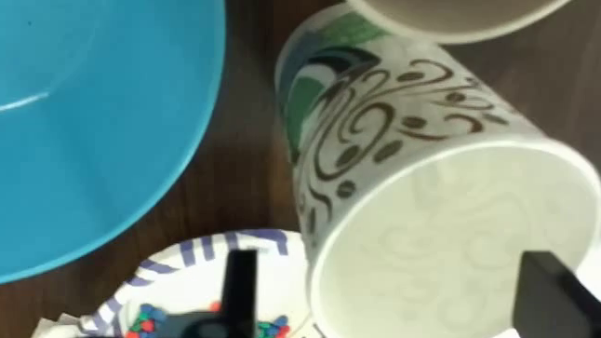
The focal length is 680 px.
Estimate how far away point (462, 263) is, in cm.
19.9
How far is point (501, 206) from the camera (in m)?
0.19
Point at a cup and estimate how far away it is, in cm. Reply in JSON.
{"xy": [438, 187], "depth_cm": 17.5}
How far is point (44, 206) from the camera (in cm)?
23.6
